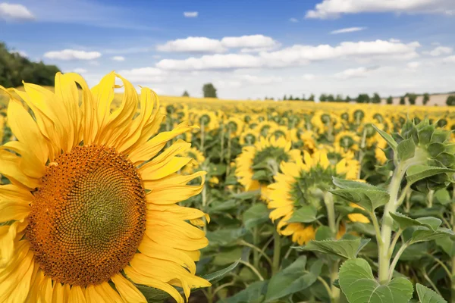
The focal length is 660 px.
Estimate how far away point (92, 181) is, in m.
1.220
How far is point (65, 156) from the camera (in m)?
1.218
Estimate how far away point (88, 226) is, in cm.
119.4
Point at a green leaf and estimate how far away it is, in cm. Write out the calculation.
Pixel: (337, 247)
Edge pixels: (297, 248), (369, 241)
Size in the image = √((369 − 297)² + (248 − 241)²) = 72 px
Real size ≈ 14.8 cm
Distance from the camera = focal length × real size ÷ size in the image = 660 × 14.8 ÷ 72 = 135.7 cm
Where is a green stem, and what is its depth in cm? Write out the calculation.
Pixel: (389, 224)
Edge pixels: (380, 282), (398, 165)
Size in the image = √((398 − 380)² + (282 − 165)²) = 118 px
Real size ≈ 25.2 cm
Distance from the camera = focal length × real size ÷ size in the image = 660 × 25.2 ÷ 118 = 140.9 cm
